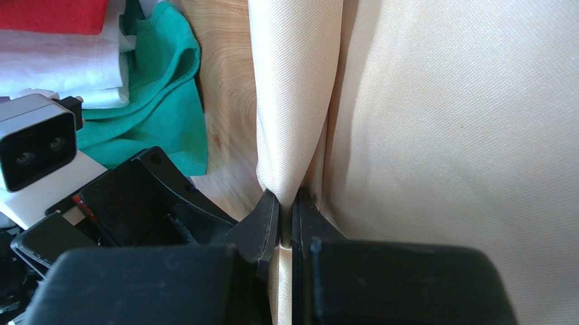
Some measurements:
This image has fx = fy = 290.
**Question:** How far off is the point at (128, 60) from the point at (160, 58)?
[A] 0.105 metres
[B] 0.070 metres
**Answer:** B

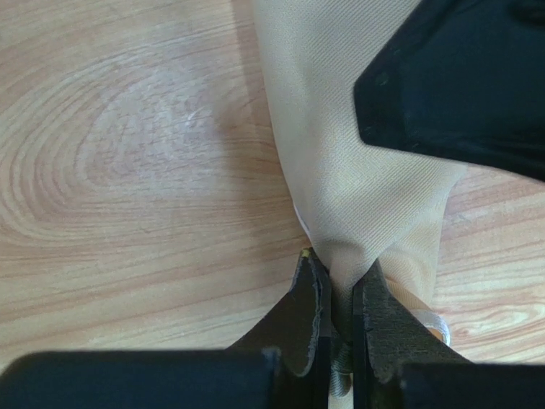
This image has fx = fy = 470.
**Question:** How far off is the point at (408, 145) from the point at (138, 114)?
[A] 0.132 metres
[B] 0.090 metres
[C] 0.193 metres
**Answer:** B

